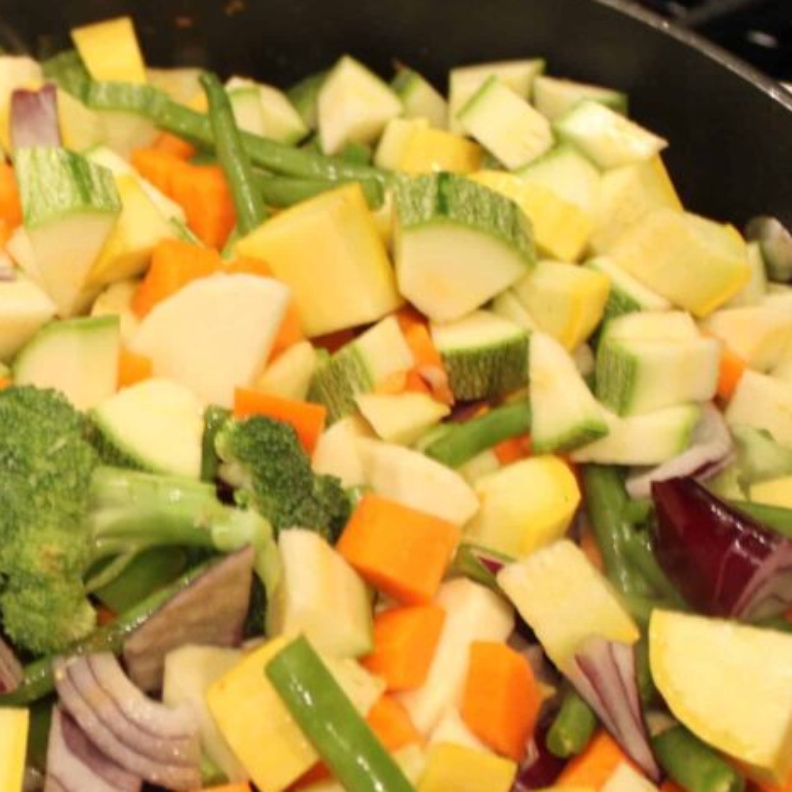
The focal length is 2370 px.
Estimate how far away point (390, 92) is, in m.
0.56
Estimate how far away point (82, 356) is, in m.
0.49
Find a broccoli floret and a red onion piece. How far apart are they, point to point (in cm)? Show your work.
Broccoli floret: at (26, 515), depth ≈ 44.8 cm
Red onion piece: at (728, 554), depth ≈ 46.3 cm
Gap across the image ≈ 13.6 cm
Depth gap = 46.3 - 44.8 = 1.5 cm
Distance = √(gap across the image² + depth gap²) = √(13.6² + 1.5²) = 13.7 cm
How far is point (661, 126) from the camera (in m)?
0.56
